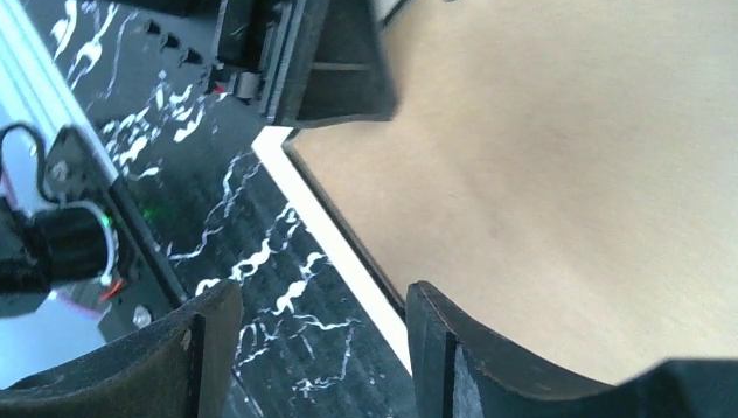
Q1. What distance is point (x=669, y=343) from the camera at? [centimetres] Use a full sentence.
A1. The camera sees point (x=669, y=343) at a depth of 20.5 cm.

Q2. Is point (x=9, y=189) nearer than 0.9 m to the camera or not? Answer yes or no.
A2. Yes

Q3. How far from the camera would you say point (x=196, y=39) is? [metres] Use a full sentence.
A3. Point (x=196, y=39) is at a depth of 0.182 m.

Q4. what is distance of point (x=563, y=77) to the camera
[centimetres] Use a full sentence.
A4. The camera is separated from point (x=563, y=77) by 21.4 cm.

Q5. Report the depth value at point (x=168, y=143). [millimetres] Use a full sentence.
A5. Point (x=168, y=143) sits 360 mm from the camera.

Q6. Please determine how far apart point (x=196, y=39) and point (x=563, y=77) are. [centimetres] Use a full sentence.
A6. The distance of point (x=196, y=39) from point (x=563, y=77) is about 14.5 cm.

